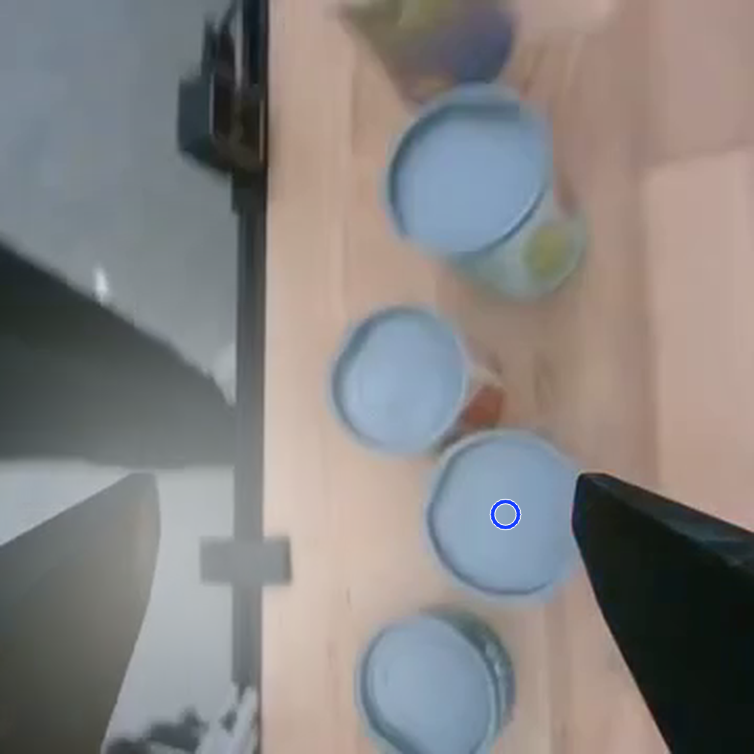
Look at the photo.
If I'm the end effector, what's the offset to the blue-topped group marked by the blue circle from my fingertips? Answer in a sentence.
Expressed in the hand's own frame, the displacement to the blue-topped group marked by the blue circle is 2.3 inches right, 2.9 inches down and 4.6 inches forward.
